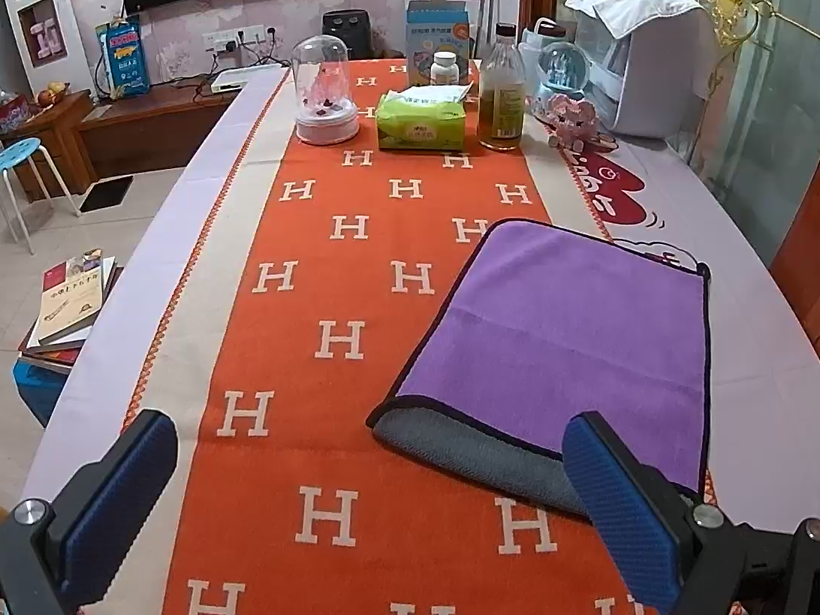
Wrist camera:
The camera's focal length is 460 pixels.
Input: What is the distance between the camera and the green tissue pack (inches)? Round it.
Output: 26 inches
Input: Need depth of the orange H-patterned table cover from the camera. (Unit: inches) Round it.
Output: 12 inches
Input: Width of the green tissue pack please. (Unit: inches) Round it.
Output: 5 inches
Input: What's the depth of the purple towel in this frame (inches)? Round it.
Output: 17 inches
